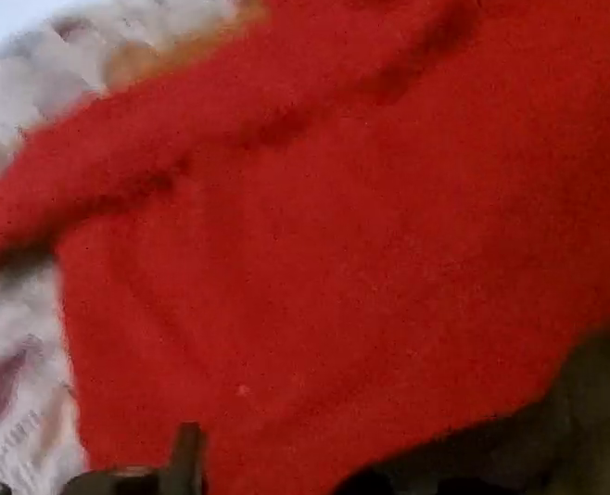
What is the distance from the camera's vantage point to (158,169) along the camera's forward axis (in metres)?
0.328

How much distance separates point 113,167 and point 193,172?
2.28 inches

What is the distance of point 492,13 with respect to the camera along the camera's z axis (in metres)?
0.284

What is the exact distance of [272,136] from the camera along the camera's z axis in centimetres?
30.5

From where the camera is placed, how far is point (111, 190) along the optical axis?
0.337 m

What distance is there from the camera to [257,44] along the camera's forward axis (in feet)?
1.291

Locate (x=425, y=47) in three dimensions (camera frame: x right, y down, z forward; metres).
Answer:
(0.055, -0.088, 0.294)

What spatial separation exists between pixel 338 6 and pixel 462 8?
0.113 metres

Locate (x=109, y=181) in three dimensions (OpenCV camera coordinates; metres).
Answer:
(-0.098, -0.034, 0.339)

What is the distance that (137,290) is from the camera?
0.250 m

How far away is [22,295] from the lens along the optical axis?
13.80 inches

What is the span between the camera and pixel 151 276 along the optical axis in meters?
0.254

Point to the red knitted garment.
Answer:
[355,224]

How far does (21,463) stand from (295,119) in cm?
18.5
